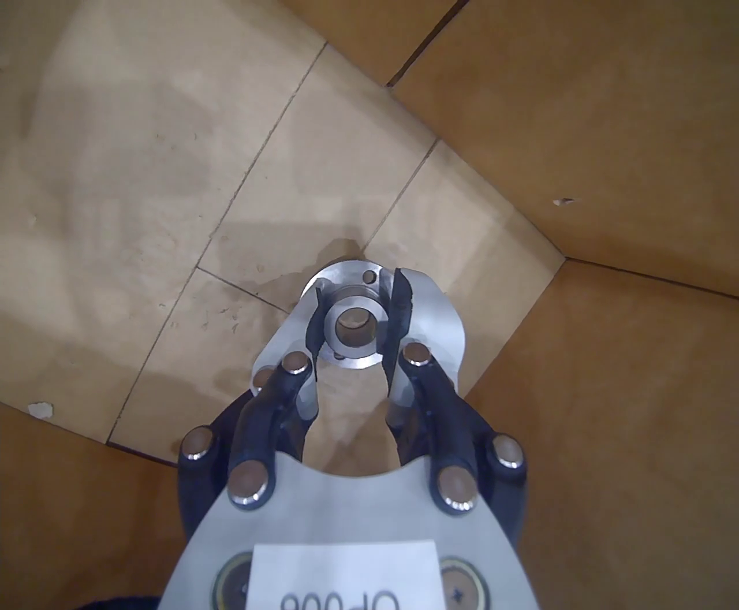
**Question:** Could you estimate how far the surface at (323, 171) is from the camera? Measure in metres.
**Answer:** Approx. 0.123m.

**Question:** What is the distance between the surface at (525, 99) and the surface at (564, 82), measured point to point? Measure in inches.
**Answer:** Approx. 0.5in.

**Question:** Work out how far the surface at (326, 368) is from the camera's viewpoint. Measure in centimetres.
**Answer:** Approx. 15.1cm.

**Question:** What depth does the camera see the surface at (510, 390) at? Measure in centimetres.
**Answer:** Approx. 15.4cm.

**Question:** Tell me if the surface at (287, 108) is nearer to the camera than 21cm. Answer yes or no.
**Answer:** Yes.

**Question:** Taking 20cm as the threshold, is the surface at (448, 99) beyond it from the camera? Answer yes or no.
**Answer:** No.

